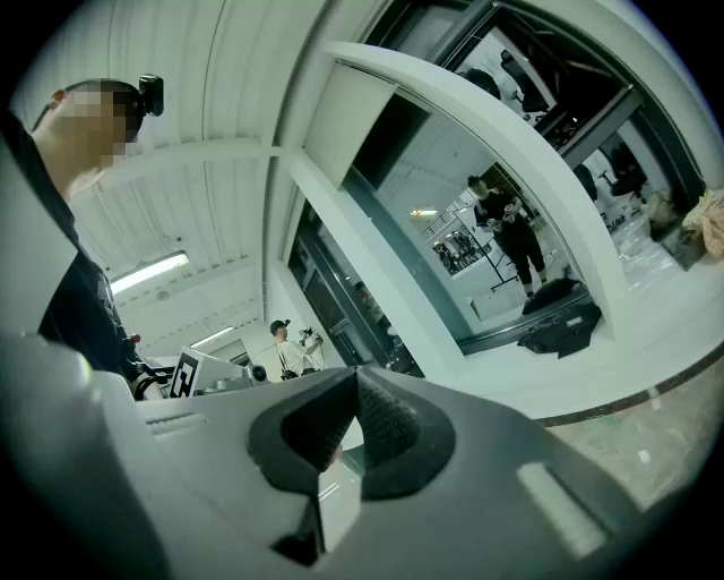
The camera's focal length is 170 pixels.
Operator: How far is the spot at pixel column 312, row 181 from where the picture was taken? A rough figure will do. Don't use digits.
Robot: four feet
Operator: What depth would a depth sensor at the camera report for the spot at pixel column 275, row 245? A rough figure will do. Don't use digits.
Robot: seven feet
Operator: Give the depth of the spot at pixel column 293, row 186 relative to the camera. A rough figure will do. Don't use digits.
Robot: five feet
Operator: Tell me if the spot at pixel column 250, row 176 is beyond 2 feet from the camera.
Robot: yep
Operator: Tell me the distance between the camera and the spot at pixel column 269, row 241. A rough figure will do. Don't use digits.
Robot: seven feet
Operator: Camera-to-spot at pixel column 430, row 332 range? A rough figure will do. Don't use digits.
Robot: three feet
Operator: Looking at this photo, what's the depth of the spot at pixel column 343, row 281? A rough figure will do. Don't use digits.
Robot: six feet
